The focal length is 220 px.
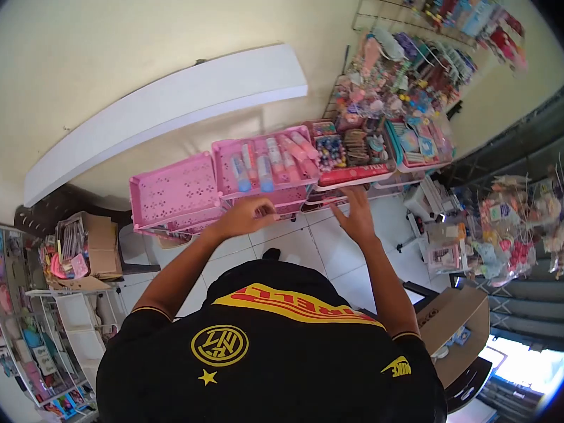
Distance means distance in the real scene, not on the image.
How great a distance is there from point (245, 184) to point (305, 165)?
17.6 cm

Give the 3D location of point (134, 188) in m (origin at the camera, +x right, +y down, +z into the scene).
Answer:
(-0.487, -0.074, 0.596)

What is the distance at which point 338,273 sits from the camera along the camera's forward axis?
4.554 feet

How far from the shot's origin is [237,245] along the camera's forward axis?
1360 millimetres

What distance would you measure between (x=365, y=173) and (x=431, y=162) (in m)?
0.366

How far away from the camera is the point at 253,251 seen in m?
1.367

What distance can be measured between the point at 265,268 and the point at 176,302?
362 millimetres

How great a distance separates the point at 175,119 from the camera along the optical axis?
422 millimetres

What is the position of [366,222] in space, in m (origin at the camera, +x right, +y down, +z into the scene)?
(0.205, 0.028, 0.502)

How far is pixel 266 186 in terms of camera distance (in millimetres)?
590

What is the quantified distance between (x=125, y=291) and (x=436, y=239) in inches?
80.48

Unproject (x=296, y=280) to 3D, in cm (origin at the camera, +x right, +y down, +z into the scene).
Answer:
(5.1, 23.5, 72.1)

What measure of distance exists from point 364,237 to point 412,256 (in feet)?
3.998

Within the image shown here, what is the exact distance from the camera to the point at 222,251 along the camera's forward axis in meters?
1.336

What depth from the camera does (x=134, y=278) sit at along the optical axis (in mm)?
1336

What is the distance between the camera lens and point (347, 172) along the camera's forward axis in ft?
2.644

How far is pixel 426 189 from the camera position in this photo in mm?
1233

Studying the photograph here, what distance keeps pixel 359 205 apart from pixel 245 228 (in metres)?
0.277
